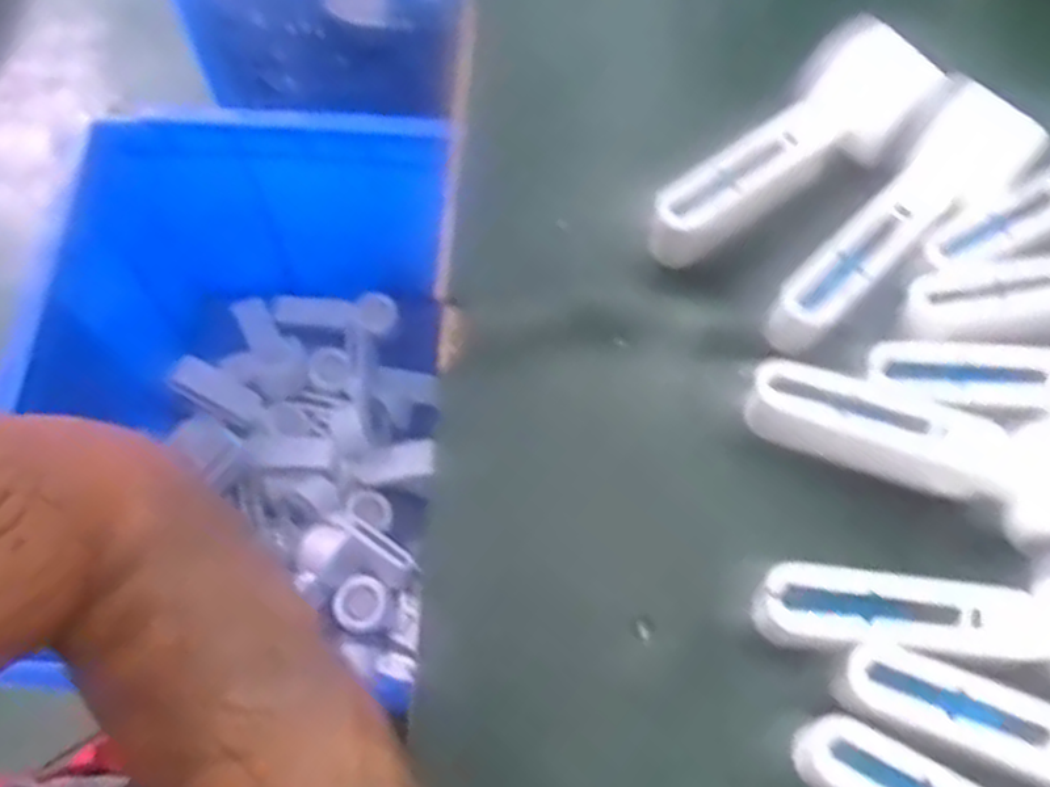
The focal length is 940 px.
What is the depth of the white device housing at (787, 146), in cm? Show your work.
Opposite edges: (667, 267), (911, 44)
True size ≈ 15.6 cm
Size in pixels = √((911 - 667)² + (267 - 44)²) = 331 px
Depth = focal length · true size / size in pixels = 940 · 15.6 / 331 = 44.3 cm
